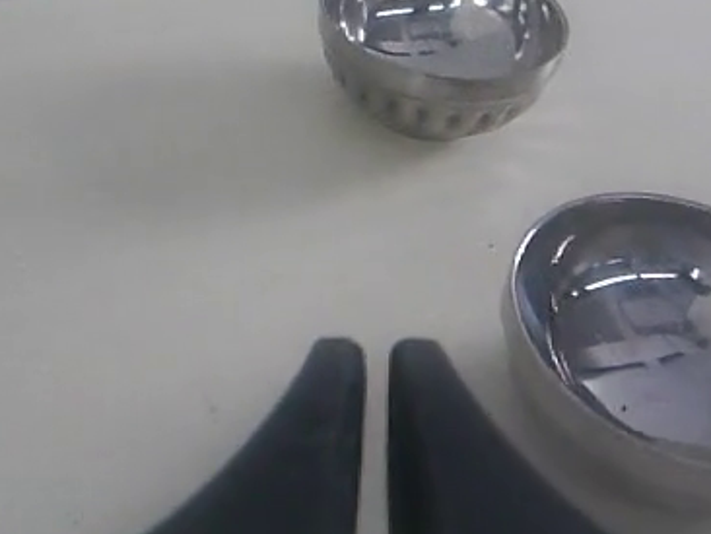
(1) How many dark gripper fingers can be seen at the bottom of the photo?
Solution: Two dark gripper fingers can be seen.
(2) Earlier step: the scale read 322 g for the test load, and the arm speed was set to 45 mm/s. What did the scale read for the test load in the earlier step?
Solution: 322 g
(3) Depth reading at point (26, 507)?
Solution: The camera is 0.367 meters from point (26, 507).
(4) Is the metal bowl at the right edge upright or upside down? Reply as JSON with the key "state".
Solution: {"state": "upright"}
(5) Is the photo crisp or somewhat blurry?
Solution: Somewhat blurry
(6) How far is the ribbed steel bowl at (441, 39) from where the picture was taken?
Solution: Roughly 0.575 meters.
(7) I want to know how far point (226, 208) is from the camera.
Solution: The depth is 0.491 meters.
